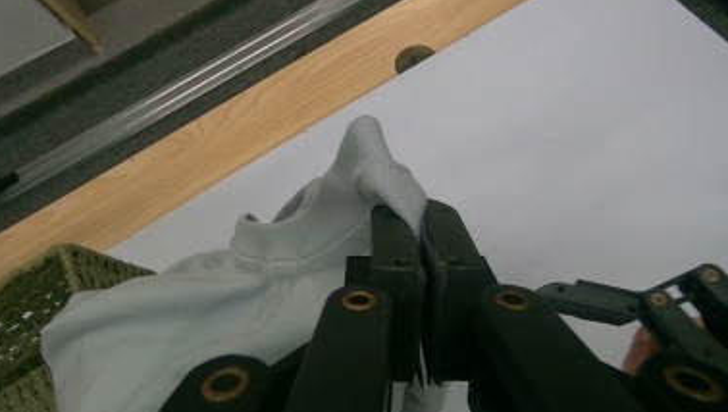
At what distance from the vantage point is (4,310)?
12.15 inches

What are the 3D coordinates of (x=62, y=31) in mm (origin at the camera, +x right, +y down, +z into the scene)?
(-867, -502, 1202)

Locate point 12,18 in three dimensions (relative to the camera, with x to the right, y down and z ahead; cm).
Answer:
(-92.9, -49.7, 110.8)

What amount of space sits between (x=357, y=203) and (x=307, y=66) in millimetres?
387

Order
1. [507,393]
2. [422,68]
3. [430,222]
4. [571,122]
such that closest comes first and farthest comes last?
[507,393] < [430,222] < [571,122] < [422,68]

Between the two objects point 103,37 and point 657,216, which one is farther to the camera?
point 103,37

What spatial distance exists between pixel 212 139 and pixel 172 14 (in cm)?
106.8

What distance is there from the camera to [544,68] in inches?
16.59

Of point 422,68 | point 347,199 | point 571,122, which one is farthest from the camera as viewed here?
point 422,68

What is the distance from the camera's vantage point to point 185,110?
1.215 metres

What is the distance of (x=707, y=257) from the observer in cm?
34.5

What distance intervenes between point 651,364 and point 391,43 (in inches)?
18.39

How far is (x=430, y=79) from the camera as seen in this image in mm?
431

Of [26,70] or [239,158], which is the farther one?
[26,70]

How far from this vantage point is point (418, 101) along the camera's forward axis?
42.4 cm

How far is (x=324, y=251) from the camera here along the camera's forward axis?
0.507 feet

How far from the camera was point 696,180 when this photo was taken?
367mm

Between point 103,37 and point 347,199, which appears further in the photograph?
point 103,37

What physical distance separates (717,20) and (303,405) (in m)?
1.558

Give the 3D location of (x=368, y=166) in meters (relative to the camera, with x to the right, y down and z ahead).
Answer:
(0.001, -0.011, 0.117)

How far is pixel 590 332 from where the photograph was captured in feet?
1.103

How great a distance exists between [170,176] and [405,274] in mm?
432

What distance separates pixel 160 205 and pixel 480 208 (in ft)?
1.065
